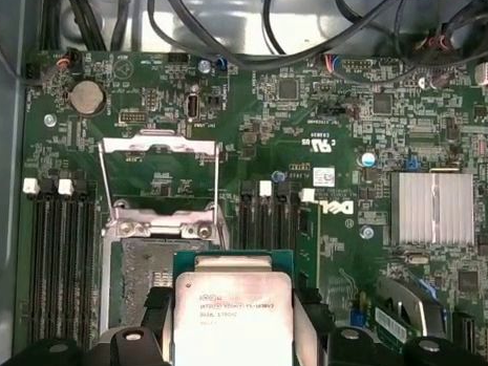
### How much is the width of the finned heat sink?
46 millimetres

### How distant is the cpu cover at (178, 144) from the finned heat sink at (431, 206)?
151 millimetres

### At what distance from the camera does the finned heat sink appear?
239 millimetres

